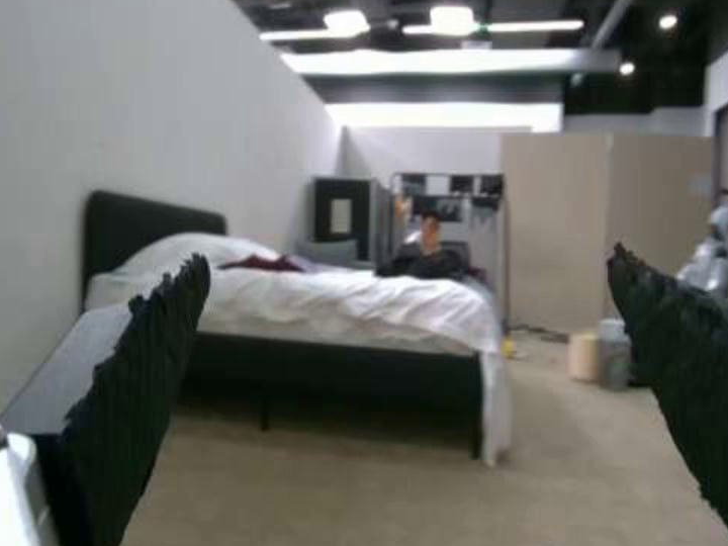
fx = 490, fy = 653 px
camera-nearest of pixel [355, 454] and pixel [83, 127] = pixel [355, 454]
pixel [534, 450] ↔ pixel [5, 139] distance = 250 centimeters
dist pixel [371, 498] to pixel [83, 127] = 206 centimeters
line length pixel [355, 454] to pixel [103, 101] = 199 centimeters
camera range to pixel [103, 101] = 272 centimeters
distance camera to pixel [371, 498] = 170 centimeters
